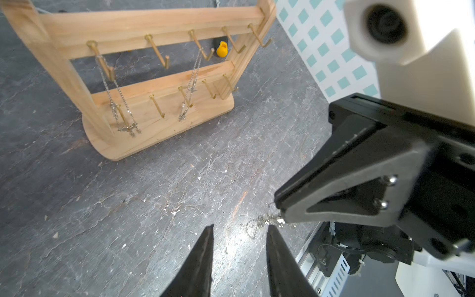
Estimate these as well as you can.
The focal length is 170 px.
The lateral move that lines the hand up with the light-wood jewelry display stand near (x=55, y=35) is 4.5 inches left.
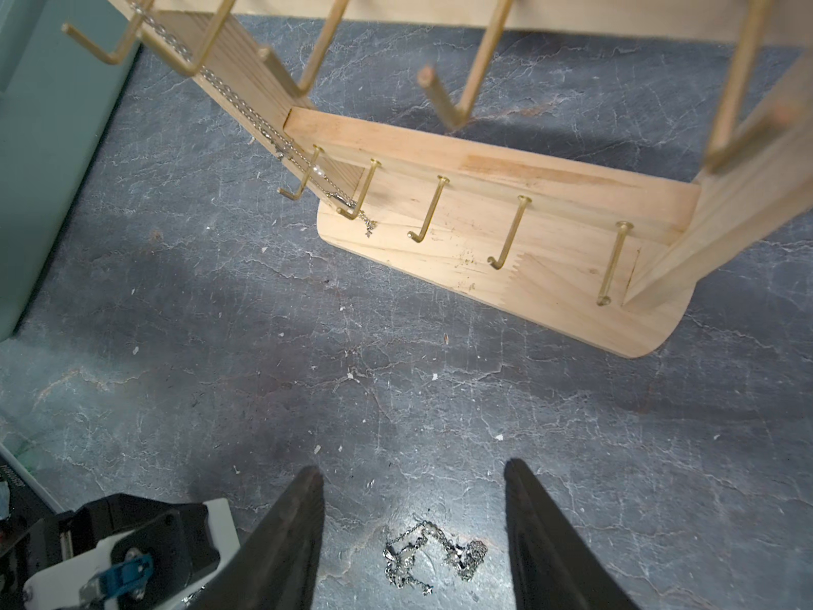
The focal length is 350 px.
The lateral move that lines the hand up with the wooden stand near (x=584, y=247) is 4.2 inches right.
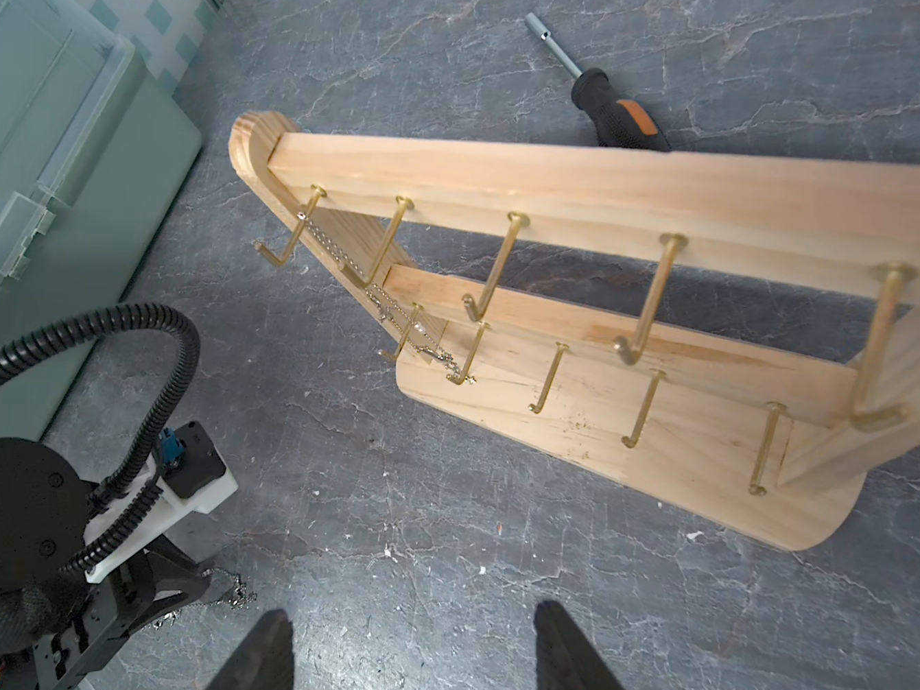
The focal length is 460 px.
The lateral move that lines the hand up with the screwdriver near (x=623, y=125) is 5.3 inches right.
